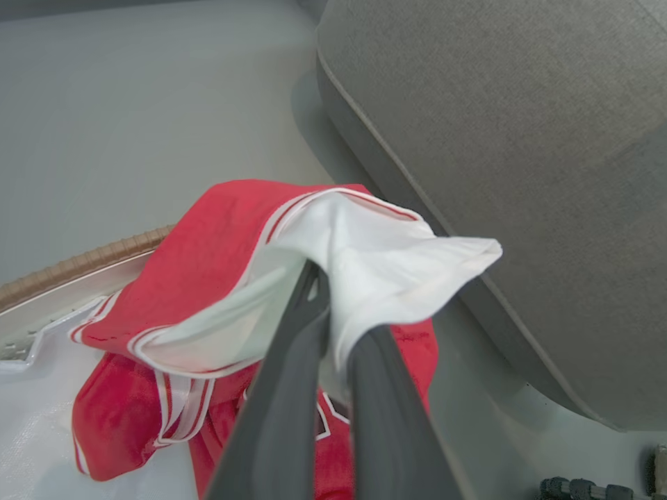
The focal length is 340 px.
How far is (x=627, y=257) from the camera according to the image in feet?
0.810

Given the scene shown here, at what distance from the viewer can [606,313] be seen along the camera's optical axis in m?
0.273

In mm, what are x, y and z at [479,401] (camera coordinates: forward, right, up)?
(432, 185, -191)

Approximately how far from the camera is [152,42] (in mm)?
425

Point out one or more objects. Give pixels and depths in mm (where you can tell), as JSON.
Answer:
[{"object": "jersey", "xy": [211, 243]}, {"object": "sofa", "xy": [538, 139], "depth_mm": 255}, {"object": "basket", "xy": [18, 284], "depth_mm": 164}]

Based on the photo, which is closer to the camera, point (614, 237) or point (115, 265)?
point (115, 265)

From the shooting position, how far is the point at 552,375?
0.341 meters

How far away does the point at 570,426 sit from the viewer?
47.4cm

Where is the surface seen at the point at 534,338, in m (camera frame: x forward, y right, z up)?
(0.335, 0.197, -0.087)

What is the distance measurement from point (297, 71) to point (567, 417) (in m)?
0.644

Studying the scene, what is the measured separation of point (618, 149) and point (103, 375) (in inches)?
14.49

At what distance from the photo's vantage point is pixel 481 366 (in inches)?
17.75

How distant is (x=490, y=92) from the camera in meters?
0.262

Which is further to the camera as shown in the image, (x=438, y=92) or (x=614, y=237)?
(x=438, y=92)

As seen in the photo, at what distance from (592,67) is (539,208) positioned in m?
0.105

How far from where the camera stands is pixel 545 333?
32.3 centimetres

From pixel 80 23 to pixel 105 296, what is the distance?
1.333ft

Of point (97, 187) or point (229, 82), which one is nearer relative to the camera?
point (97, 187)
